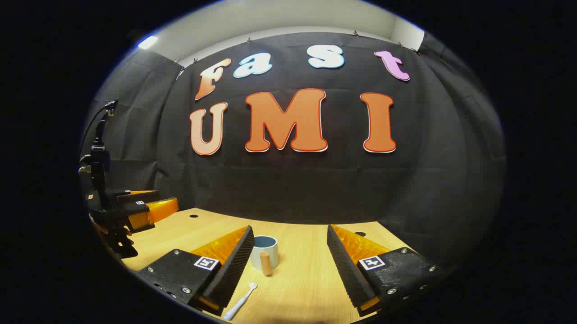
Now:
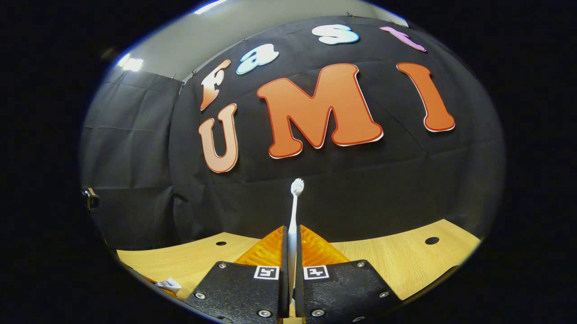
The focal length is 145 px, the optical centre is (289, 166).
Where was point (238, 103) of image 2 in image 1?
[229, 103]
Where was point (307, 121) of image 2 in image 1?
[276, 129]
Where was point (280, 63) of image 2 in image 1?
[270, 76]
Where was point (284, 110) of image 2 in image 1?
[262, 118]
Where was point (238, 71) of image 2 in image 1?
[235, 73]
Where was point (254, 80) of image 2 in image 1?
[246, 86]
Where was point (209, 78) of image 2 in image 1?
[209, 72]
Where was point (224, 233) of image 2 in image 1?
[196, 209]
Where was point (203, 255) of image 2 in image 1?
[176, 225]
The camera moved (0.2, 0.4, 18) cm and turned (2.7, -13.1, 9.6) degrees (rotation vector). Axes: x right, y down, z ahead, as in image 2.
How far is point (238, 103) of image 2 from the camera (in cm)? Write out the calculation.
In image 1: (229, 103)
Lens distortion: too large to triangulate
Depth by eye ≈ 51.1 cm
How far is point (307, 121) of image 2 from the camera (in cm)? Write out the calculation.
In image 1: (276, 129)
Lens distortion: too large to triangulate
Depth by eye ≈ 41.1 cm
